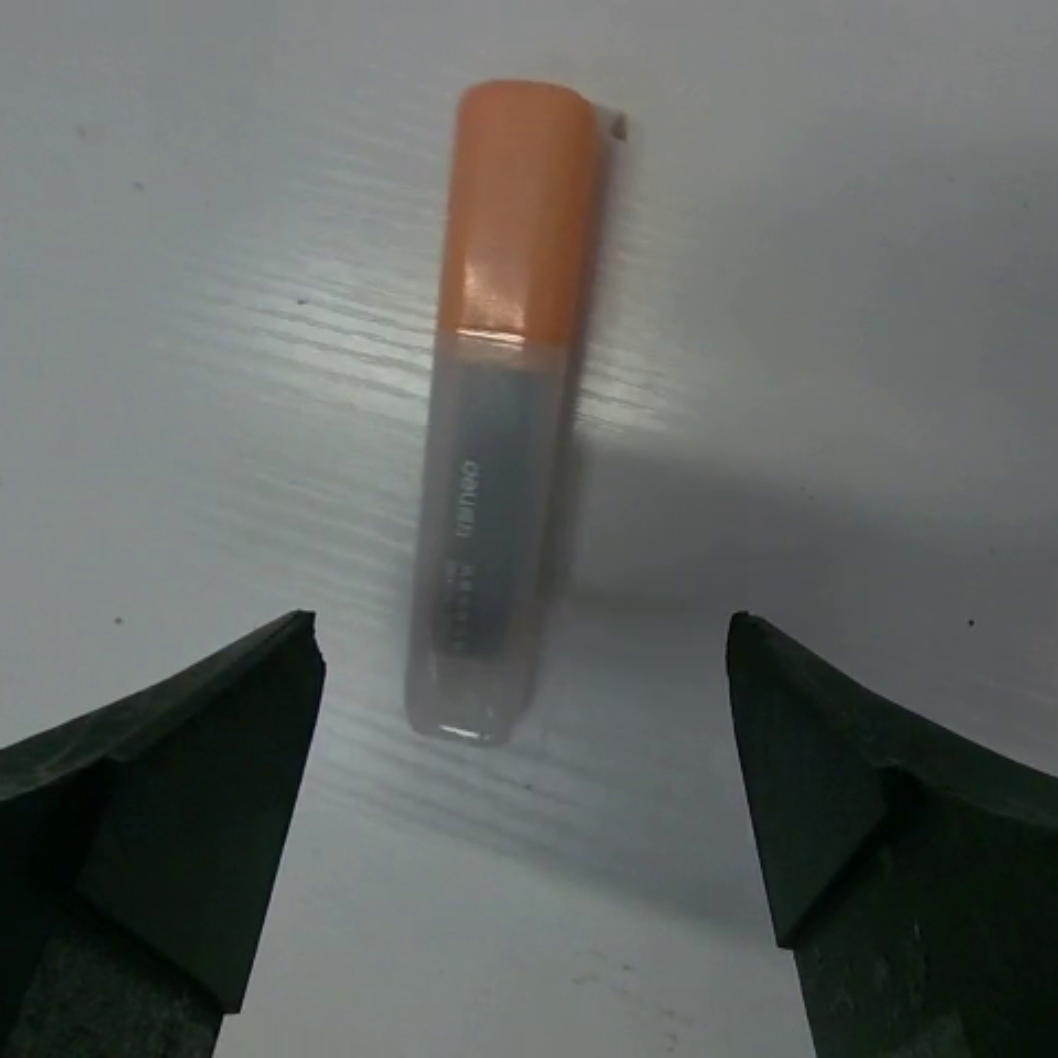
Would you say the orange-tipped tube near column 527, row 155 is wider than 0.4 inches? Yes
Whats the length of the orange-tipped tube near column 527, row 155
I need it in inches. 4.7 inches
